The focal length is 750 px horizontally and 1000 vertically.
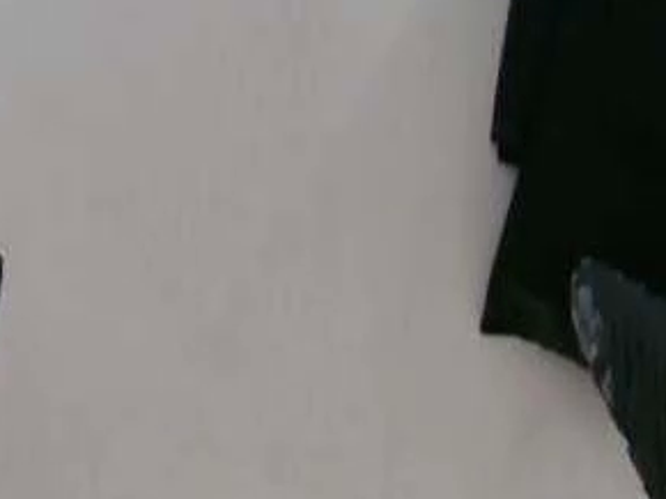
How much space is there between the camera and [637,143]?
40.2 cm

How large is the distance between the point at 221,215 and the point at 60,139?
0.317ft

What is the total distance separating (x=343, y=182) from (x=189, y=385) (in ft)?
0.419

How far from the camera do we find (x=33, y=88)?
1.307 feet

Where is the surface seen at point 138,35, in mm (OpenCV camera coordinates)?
(-107, -88, 400)

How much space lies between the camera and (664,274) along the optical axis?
41.6 centimetres

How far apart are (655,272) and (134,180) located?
0.283 m

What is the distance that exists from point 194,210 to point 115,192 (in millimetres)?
45

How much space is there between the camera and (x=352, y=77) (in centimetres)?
41.7

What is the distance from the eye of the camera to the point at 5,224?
40.9cm

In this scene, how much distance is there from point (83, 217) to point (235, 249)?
0.291 ft

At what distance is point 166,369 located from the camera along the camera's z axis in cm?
43.5

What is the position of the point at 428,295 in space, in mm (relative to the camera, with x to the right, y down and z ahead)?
(53, 20, 443)

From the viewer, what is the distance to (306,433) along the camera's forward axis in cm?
45.0

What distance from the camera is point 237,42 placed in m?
0.407

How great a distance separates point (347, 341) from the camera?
0.443 m

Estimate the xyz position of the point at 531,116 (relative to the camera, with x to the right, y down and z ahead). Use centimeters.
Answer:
(10.5, -5.3, 42.2)

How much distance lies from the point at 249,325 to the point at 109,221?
0.306ft
